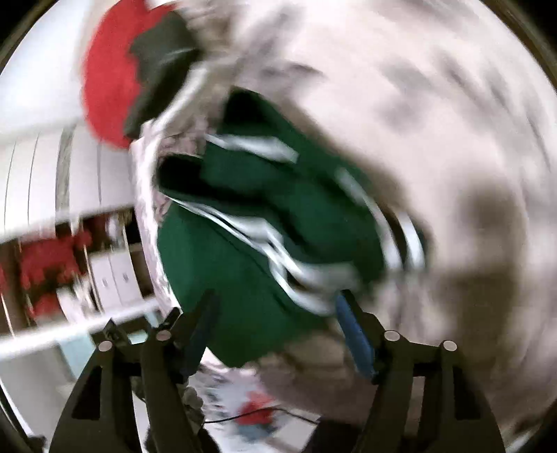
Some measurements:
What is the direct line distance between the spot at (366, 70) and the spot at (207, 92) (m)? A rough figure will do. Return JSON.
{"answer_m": 0.32}
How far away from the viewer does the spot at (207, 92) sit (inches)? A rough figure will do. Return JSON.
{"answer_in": 14}
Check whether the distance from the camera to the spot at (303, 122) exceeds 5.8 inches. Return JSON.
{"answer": true}
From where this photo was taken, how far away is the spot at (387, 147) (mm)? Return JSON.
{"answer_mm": 210}
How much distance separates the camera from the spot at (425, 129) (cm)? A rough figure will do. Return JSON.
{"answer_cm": 17}
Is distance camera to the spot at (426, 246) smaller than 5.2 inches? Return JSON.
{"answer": false}
